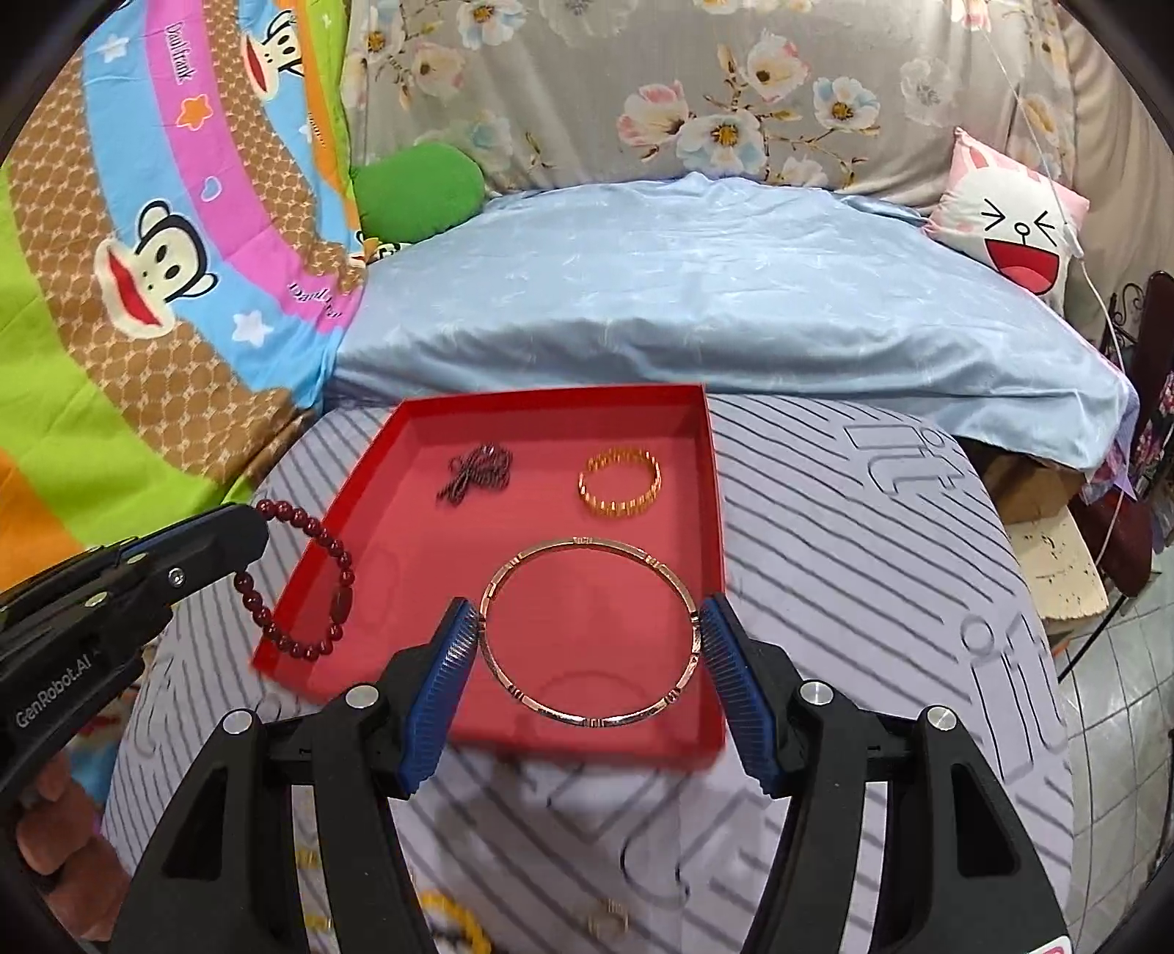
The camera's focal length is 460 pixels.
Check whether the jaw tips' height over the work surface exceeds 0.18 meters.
No.
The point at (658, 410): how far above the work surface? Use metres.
0.026 meters.
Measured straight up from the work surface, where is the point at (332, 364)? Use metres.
0.027 meters.
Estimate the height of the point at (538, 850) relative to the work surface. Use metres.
0.000 meters.
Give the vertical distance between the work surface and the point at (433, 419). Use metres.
0.029 meters.
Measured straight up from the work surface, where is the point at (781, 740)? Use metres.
0.139 meters.
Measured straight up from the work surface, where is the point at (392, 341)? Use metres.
0.035 meters.
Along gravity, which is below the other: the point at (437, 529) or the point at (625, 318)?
The point at (437, 529).
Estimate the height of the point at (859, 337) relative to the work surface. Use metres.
0.018 meters.
